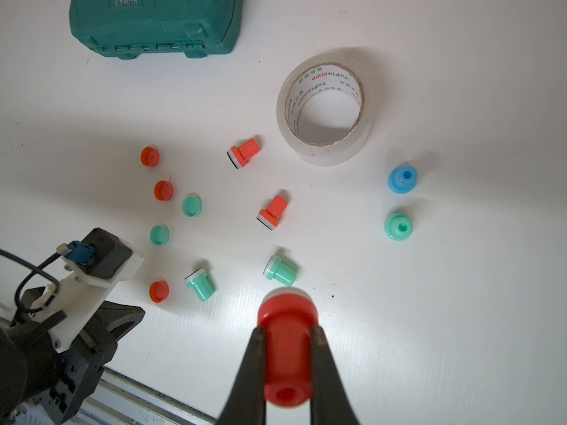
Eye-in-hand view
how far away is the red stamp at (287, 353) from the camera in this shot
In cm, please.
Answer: It's roughly 8 cm from the lens.
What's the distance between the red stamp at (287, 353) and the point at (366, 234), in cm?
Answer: Roughly 20 cm in a straight line.
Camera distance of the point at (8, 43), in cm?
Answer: The point at (8, 43) sits about 45 cm away.
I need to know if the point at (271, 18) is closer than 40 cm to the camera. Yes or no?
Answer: Yes
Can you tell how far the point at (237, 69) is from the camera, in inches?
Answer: About 12 in.
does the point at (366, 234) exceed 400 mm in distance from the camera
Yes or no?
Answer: No
